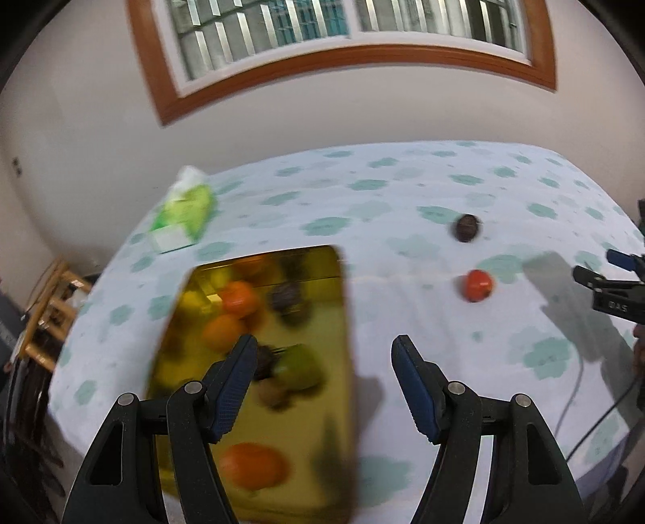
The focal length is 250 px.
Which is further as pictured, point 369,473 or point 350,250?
point 350,250

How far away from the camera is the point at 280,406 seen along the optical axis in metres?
0.19

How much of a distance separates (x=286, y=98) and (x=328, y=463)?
0.88 metres

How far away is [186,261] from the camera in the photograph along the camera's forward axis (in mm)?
360

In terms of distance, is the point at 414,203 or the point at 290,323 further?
the point at 414,203

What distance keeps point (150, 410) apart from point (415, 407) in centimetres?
9.5

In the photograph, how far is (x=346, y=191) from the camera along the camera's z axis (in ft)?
1.33

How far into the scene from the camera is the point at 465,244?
0.27 m

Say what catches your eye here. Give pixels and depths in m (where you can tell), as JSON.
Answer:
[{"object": "gold tray", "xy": [347, 323]}, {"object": "green tissue pack", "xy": [184, 214], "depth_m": 0.374}, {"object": "wooden chair", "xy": [48, 306]}]

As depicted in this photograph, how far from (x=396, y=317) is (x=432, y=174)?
318 millimetres

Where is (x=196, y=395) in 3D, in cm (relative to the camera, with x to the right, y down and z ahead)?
(-4.2, 4.0, 6.7)

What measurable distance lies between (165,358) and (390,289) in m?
0.24

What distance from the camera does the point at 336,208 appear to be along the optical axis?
37.4 cm

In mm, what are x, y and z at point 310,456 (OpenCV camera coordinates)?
(-11, 142, 152)

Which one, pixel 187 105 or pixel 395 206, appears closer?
pixel 395 206

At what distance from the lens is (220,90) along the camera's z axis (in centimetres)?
61.4

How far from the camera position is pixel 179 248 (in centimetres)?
39.3

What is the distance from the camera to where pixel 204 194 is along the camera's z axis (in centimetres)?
43.0
